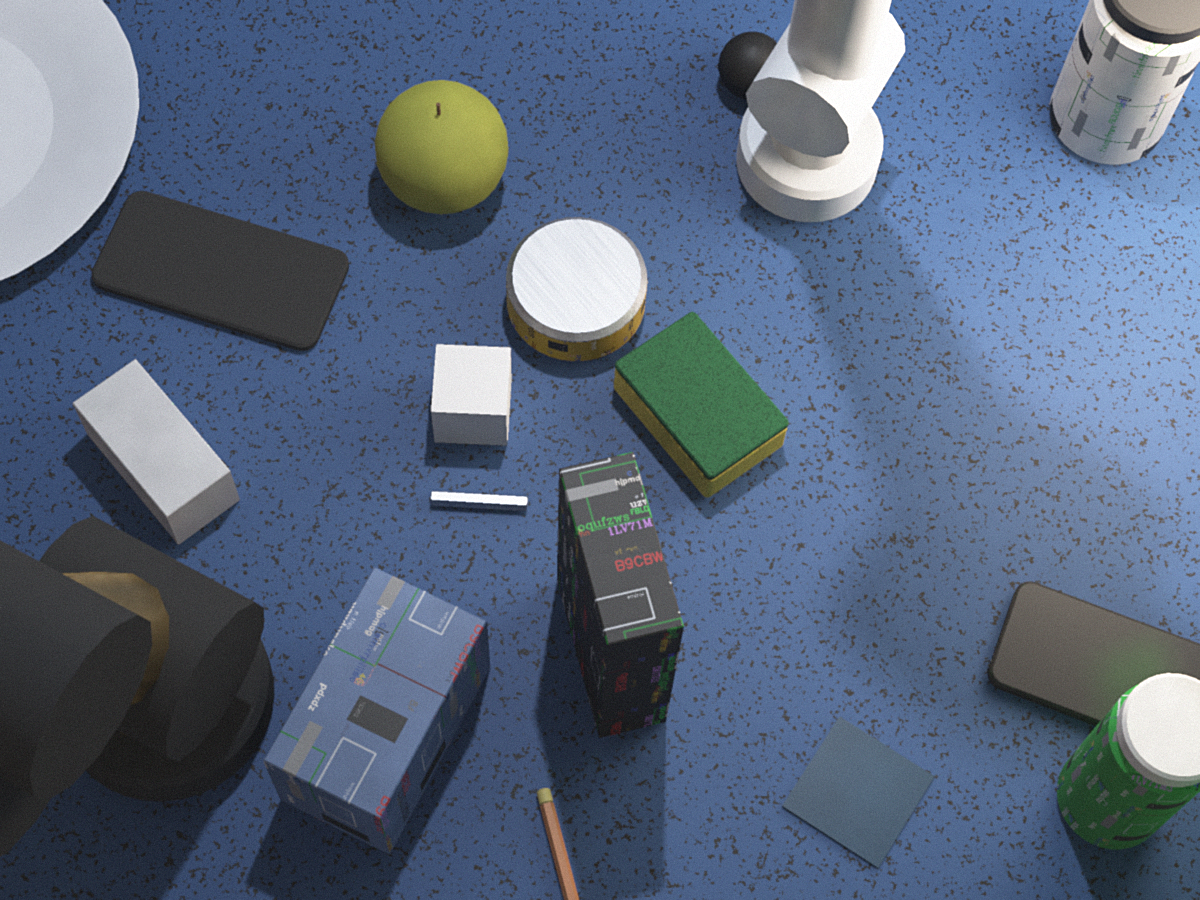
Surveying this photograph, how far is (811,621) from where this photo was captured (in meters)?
1.22

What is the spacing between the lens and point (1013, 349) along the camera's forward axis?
129.3cm

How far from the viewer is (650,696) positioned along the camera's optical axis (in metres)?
1.14

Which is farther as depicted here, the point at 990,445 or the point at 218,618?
the point at 990,445

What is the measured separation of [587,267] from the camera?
4.163 ft

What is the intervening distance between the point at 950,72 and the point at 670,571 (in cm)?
39.5

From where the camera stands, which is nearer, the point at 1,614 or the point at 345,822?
the point at 1,614

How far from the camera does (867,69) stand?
3.988ft

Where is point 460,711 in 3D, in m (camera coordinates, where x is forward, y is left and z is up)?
(1.172, 0.077, -0.145)

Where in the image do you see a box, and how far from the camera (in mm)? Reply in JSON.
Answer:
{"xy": [617, 594], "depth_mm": 1047}

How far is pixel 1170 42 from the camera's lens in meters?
1.23

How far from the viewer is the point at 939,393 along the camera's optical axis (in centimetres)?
128.0

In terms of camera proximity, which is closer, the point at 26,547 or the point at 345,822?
the point at 345,822

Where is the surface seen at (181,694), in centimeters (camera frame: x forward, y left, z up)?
(104.0, 20.6, -12.0)

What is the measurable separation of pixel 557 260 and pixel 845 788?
0.36 metres

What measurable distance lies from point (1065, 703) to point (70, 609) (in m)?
0.57

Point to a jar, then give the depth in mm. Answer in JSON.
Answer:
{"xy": [1135, 764], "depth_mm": 1050}

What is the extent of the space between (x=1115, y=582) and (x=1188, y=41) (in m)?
0.32

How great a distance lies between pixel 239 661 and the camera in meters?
1.10
